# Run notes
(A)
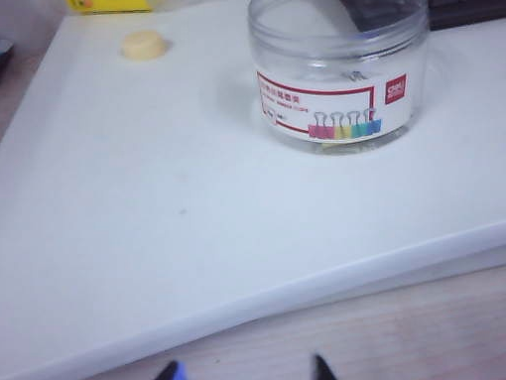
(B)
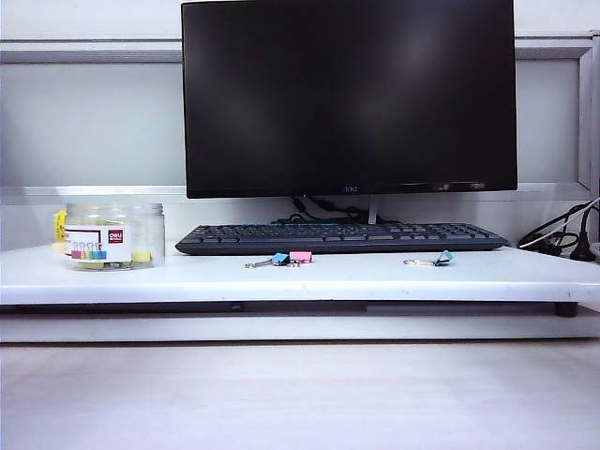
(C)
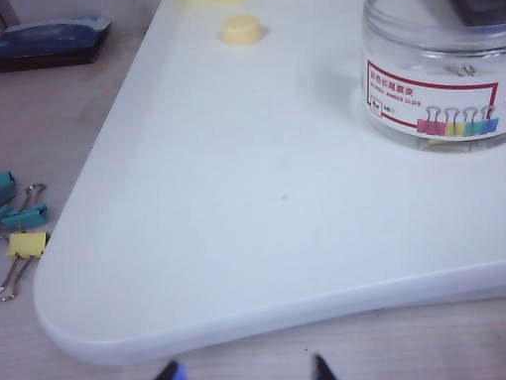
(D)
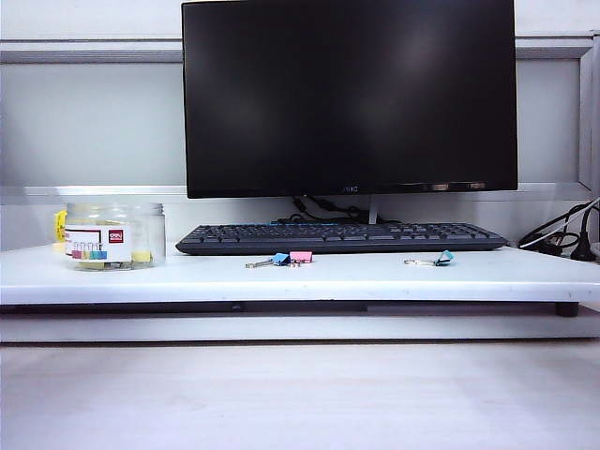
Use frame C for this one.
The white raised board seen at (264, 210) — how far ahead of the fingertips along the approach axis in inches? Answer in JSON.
{"result_in": 5.1}

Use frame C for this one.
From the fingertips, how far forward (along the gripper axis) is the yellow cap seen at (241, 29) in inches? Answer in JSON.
{"result_in": 12.8}

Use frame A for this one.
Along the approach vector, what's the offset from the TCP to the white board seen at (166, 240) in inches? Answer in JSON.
{"result_in": 4.6}

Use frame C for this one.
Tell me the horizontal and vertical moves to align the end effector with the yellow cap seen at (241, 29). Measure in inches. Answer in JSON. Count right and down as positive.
{"right_in": -1.4, "down_in": -0.6}

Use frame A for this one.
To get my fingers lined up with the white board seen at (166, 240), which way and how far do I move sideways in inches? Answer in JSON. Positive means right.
{"right_in": -2.1}

